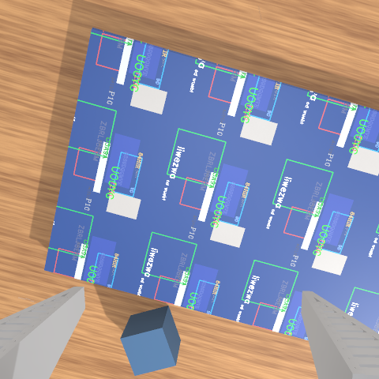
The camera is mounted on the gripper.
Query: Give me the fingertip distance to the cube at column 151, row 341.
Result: Approx. 13.9 cm.
